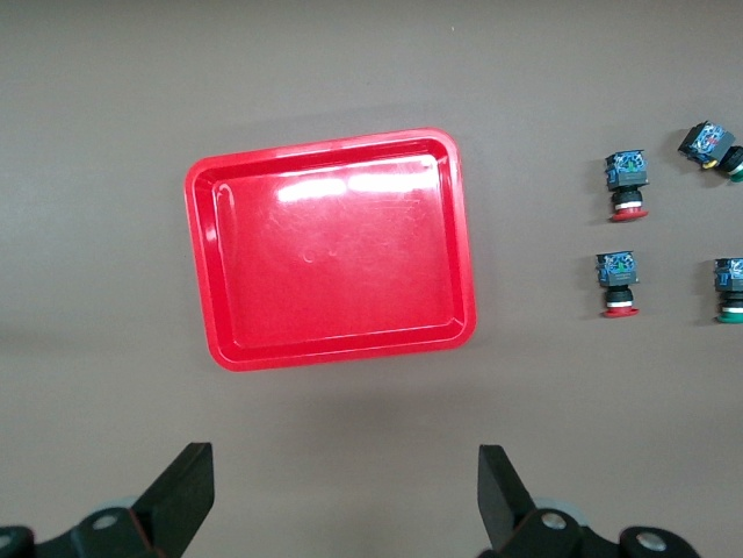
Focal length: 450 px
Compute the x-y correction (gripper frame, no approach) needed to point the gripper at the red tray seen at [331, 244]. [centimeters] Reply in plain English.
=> It's 4.5 cm to the left and 7.6 cm up.
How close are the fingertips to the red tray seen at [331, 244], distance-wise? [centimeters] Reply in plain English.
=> Roughly 42.2 cm.
